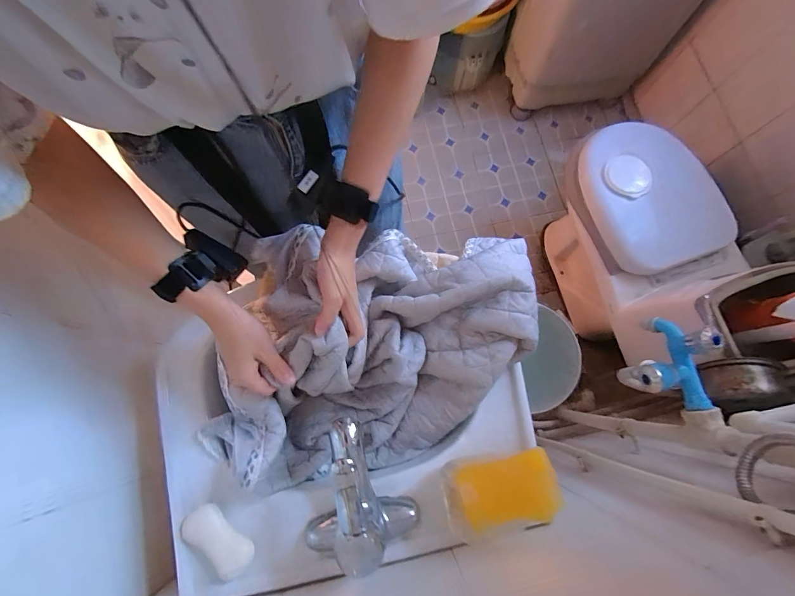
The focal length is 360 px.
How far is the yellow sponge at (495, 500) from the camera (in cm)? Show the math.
Opposite edges: (445, 505), (557, 480)
Actual span ≈ 12.8 cm
Span in pixels = √((557 − 445)² + (505 − 480)²) = 115 px
Depth = focal length × actual span / span in pixels = 360 × 12.8 / 115 = 40.1 cm
